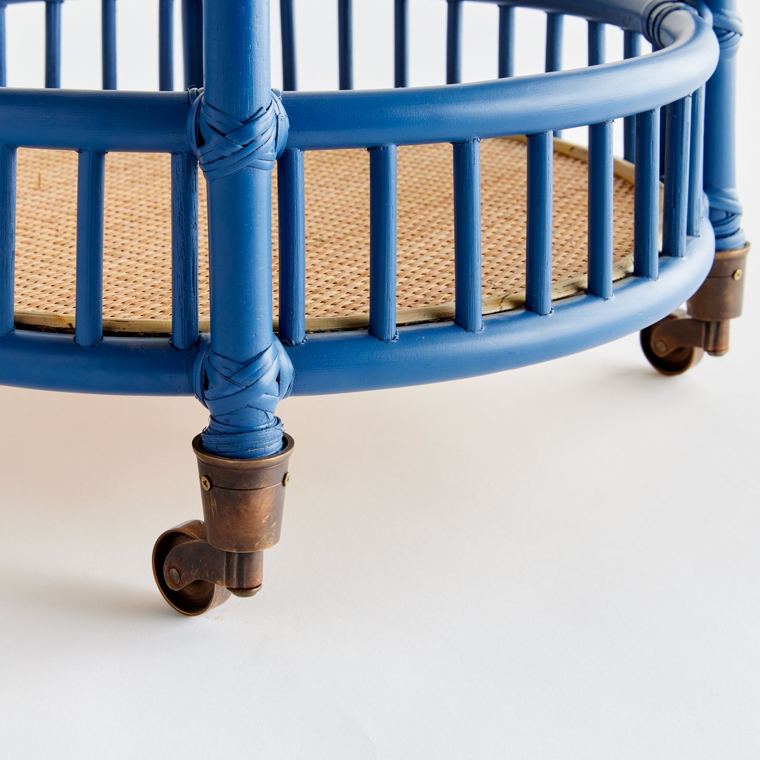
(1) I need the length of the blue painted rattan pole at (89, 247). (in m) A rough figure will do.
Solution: 0.08m
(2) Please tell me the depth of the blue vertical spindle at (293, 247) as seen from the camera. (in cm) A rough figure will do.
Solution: 71cm
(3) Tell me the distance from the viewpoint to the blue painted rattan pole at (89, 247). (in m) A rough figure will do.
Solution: 0.71m
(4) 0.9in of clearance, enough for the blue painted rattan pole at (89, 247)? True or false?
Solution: True
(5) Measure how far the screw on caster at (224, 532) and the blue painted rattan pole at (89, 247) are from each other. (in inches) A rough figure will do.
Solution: 5in
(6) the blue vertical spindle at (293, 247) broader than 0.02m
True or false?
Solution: False
